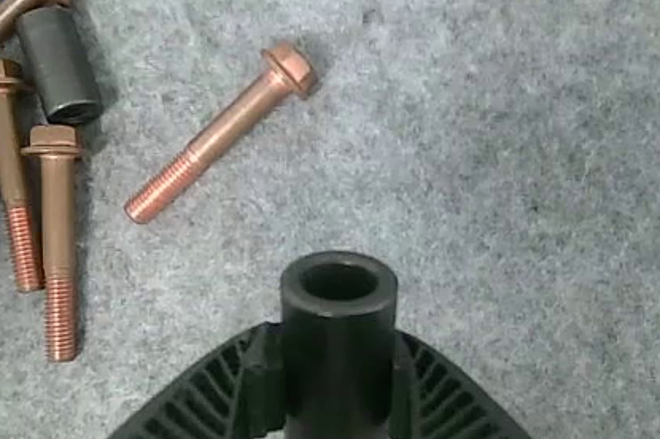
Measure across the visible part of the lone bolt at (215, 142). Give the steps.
Physical size ≈ 7.5 cm
Opposite edges: (136, 221), (304, 54)
Size in the image = sqrt((304 - 136)^2 + (221 - 54)^2) = 237 px
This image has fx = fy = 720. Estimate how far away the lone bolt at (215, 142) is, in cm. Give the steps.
Distance = focal length * physical size / size in the image = 720 * 7.5 / 237 = 22.8 cm
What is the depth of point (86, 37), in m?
0.24
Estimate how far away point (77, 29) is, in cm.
23.1
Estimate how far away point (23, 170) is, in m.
0.23
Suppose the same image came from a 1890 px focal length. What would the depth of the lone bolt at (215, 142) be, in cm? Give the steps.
Distance = focal length * physical size / size in the image = 1890 * 7.5 / 237 = 59.8 cm
